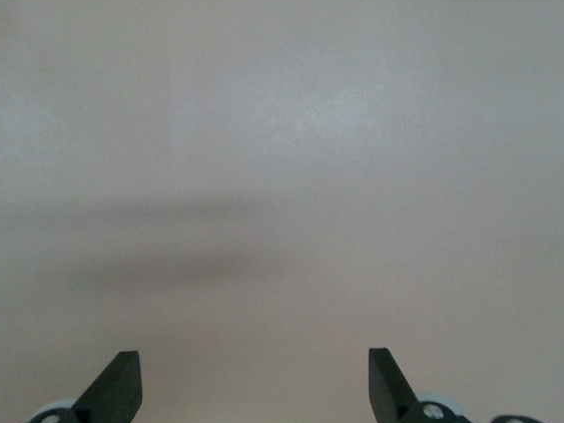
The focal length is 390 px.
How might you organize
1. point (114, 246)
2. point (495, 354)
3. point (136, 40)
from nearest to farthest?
point (136, 40)
point (114, 246)
point (495, 354)

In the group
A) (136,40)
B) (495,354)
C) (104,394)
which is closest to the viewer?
(104,394)

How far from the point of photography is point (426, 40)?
0.593 metres

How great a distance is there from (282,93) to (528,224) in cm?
46.6

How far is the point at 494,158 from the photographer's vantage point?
0.628 meters

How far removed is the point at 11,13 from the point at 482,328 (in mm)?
903

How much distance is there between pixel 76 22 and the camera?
22.31 inches

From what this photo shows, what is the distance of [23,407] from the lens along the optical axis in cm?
66.0

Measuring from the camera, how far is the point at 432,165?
0.626 metres

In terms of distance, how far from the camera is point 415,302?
0.663 metres

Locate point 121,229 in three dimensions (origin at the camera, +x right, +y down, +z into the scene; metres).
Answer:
(-0.257, 0.028, 0.620)

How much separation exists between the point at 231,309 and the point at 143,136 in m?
0.312

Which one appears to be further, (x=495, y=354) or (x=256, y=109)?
(x=495, y=354)

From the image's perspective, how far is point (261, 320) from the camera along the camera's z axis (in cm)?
65.5

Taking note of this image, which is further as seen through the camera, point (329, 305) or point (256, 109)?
point (329, 305)

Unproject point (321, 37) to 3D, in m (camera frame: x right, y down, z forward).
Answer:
(0.059, -0.264, 0.586)

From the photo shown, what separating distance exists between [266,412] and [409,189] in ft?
1.506

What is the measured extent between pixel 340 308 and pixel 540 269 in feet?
1.160

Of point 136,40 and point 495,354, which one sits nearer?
point 136,40

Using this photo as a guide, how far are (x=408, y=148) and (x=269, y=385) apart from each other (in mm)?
465

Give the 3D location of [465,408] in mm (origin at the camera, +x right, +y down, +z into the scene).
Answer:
(334, 360, 701)

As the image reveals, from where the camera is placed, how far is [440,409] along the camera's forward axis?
0.331ft

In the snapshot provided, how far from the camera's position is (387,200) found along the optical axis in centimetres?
63.2
